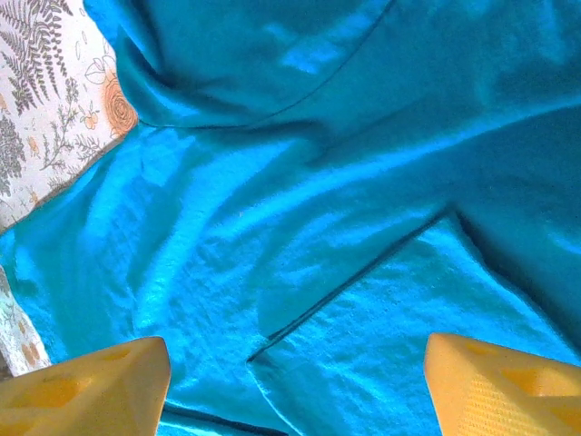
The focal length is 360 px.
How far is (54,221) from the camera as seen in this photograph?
0.34m

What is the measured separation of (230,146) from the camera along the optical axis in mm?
192

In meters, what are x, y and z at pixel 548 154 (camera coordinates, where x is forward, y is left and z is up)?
(0.119, -0.087, 0.021)

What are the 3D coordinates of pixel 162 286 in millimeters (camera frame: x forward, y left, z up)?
(268, 99, -52)

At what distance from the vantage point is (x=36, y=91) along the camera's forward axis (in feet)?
0.97

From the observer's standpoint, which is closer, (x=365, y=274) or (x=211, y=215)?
(x=365, y=274)

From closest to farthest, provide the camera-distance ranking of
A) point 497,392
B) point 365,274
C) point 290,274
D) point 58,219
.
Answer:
point 497,392
point 365,274
point 290,274
point 58,219

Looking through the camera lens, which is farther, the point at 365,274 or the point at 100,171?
the point at 100,171

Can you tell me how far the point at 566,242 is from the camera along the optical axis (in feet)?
0.40

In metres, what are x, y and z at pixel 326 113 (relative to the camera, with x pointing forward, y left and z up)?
(0.159, -0.015, 0.047)

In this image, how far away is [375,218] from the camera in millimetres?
160

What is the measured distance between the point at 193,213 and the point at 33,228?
0.26 meters

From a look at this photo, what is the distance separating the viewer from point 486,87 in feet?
0.40

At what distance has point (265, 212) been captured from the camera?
7.60 inches

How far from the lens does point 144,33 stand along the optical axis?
0.651 feet

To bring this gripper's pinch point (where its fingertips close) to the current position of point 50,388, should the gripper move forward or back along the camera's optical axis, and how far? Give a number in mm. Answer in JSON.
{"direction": "back", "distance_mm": 23}

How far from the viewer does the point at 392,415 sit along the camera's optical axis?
0.18 meters

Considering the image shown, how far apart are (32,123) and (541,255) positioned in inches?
15.27

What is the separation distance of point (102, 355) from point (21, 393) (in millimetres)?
16

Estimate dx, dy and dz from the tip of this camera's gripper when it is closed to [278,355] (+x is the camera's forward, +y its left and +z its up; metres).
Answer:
(0.126, 0.010, -0.050)

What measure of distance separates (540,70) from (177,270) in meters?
0.23

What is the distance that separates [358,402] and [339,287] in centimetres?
6.9

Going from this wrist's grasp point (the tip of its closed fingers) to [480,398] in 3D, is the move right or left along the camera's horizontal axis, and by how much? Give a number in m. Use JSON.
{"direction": "right", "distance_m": 0.035}

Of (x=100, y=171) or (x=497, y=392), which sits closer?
(x=497, y=392)

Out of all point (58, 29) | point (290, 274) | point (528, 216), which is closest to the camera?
point (528, 216)

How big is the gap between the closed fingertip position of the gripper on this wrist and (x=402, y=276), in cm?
8.3

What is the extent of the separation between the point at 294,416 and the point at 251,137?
0.17m
